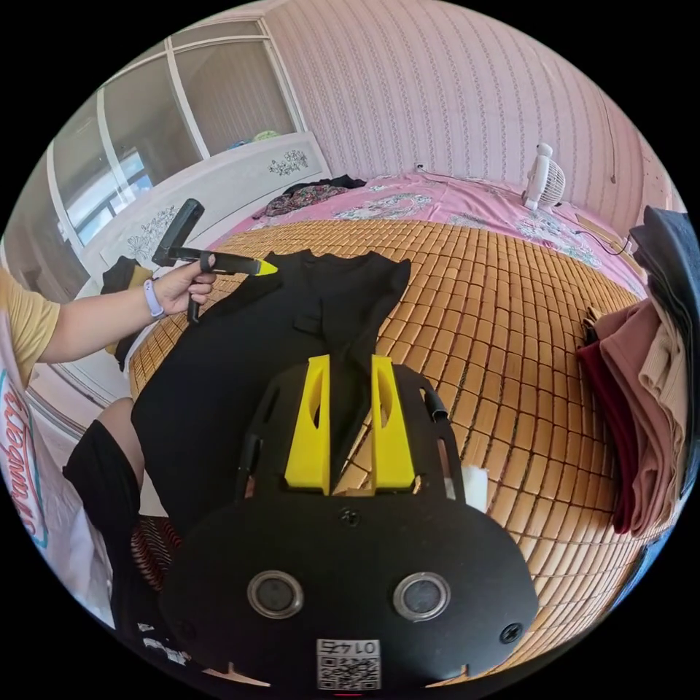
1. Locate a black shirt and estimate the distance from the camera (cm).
(240, 364), 30.2 centimeters
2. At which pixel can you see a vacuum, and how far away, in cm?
not in the image
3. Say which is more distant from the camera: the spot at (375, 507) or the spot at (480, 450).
spot at (480, 450)
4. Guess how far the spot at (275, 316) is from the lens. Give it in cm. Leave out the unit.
35.6
